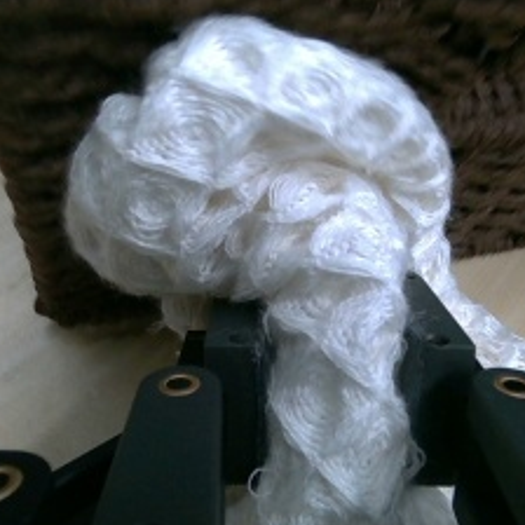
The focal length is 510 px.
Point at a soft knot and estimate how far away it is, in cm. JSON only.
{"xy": [268, 209], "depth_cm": 7.3}
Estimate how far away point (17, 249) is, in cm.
16.3
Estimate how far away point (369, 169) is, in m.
0.077
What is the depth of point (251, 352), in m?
0.073
